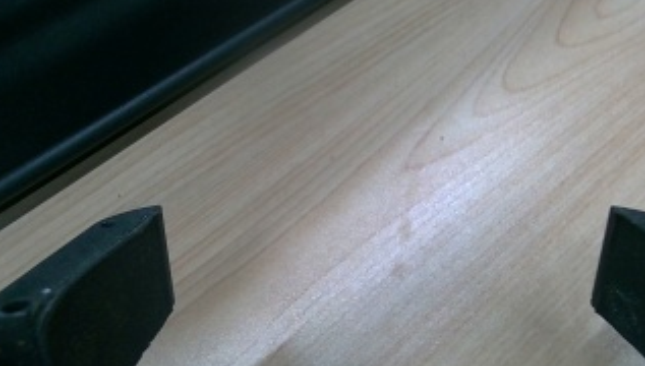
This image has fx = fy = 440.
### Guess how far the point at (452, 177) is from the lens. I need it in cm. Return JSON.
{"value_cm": 19.0}

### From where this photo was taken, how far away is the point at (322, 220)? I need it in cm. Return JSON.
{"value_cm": 19.2}

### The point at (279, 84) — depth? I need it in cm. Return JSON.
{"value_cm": 25.1}

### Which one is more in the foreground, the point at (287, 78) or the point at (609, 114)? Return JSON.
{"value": "point at (609, 114)"}

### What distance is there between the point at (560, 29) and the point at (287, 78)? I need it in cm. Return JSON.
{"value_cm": 15.0}

